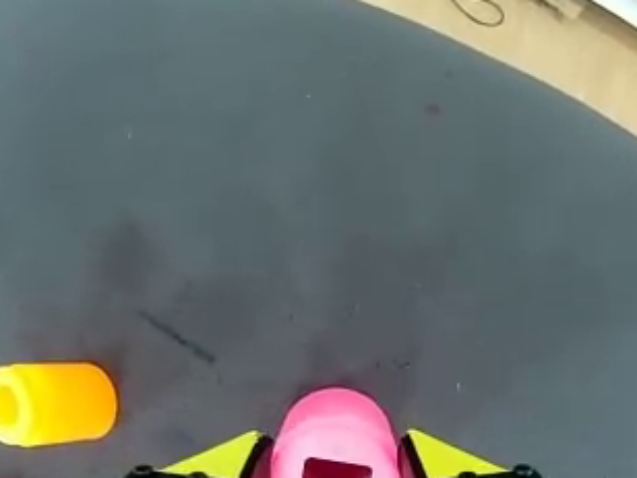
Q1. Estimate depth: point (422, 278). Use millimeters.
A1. around 160 millimeters

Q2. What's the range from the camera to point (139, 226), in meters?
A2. around 0.177 meters

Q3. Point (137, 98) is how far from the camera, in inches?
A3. around 7.8 inches

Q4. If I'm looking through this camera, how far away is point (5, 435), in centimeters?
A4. around 10.6 centimeters

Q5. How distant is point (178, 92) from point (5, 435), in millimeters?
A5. around 165 millimeters

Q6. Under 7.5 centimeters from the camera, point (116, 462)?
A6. no

